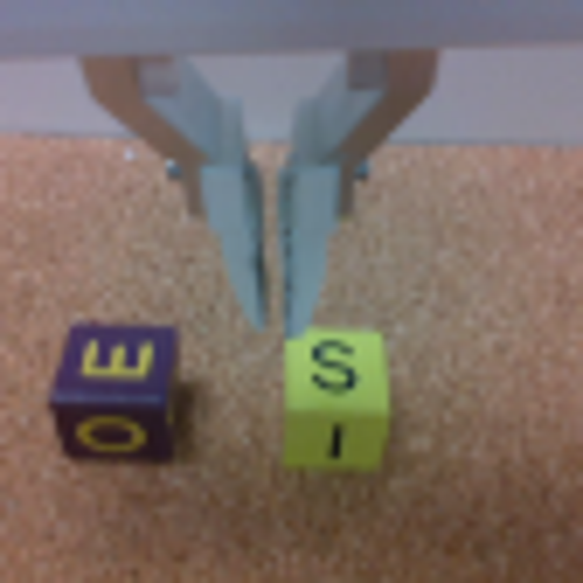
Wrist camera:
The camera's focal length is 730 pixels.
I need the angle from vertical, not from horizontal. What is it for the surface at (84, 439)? 2 degrees
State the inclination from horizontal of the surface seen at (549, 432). 0 degrees
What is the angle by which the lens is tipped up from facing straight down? 44 degrees
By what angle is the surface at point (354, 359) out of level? 0 degrees
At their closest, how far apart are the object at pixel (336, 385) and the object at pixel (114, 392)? 35 mm
